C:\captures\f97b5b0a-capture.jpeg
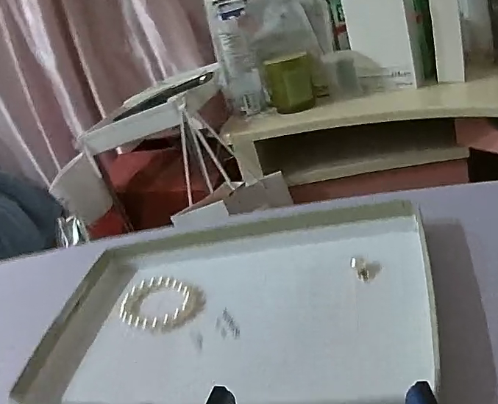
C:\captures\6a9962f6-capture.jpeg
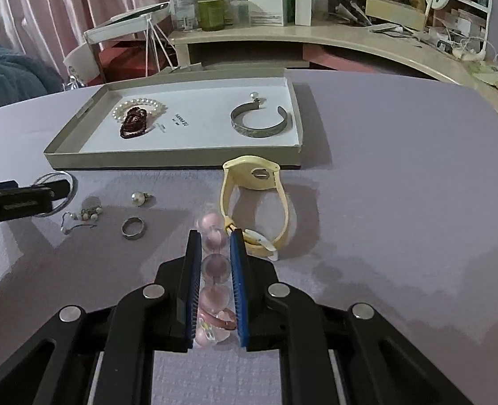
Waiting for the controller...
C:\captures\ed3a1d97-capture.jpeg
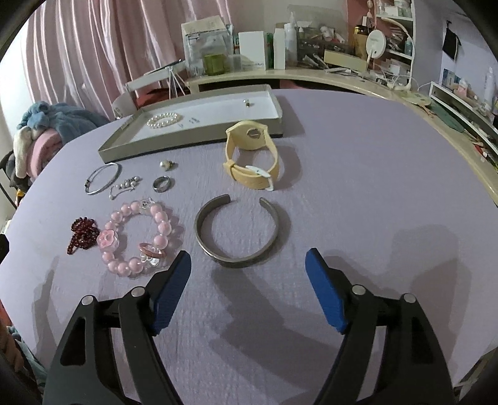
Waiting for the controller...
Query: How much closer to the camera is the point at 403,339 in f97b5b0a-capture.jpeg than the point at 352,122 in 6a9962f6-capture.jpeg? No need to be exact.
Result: 0.06 metres
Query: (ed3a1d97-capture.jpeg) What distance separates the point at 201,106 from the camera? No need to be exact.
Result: about 0.36 metres
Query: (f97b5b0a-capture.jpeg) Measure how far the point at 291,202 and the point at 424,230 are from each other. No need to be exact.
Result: about 0.43 metres
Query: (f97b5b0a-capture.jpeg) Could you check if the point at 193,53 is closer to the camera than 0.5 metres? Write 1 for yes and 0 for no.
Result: 0
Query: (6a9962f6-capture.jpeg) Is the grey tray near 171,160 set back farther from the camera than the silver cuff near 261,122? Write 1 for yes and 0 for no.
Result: 0
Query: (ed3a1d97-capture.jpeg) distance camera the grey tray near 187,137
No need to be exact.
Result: about 0.24 metres
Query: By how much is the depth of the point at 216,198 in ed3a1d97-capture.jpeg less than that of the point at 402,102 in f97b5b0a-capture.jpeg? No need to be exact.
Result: 0.52 metres
